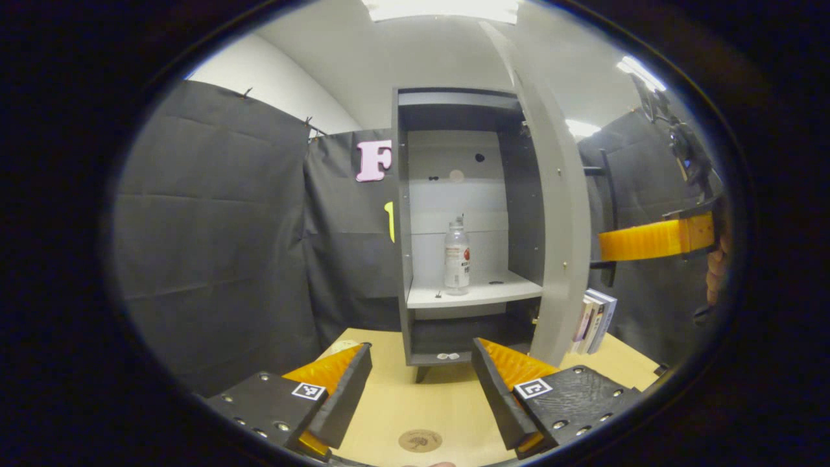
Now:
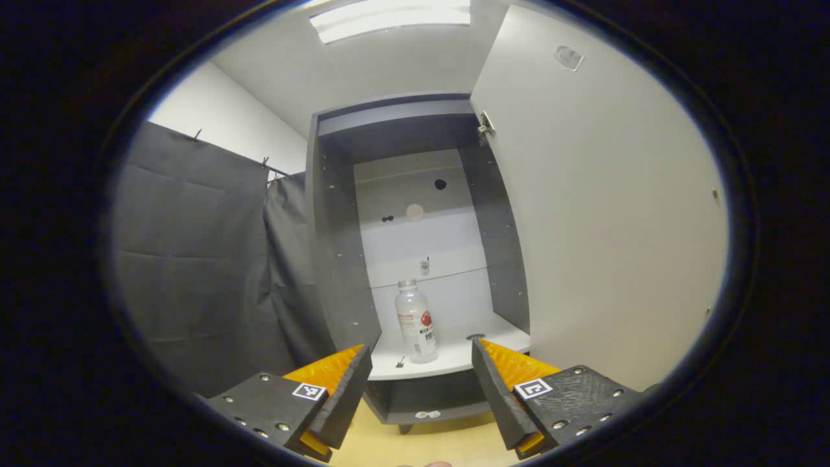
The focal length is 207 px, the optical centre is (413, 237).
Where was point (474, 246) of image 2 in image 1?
[500, 211]
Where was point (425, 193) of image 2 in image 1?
[466, 163]
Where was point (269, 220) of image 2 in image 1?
[309, 173]
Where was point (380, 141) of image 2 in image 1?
[441, 116]
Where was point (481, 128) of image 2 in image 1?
[524, 122]
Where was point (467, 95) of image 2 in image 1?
[516, 95]
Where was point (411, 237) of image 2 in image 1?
[451, 196]
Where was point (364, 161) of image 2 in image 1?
[417, 130]
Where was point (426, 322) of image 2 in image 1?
[467, 257]
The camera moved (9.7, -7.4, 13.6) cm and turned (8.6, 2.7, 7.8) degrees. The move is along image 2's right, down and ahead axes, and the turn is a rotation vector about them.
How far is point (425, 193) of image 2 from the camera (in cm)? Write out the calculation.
Match in image 1: (466, 163)
Lens distortion: too large to triangulate
Depth ≈ 65.8 cm
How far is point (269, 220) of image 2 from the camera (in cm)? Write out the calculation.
Match in image 1: (309, 173)
Lens distortion: too large to triangulate
Depth ≈ 100.8 cm
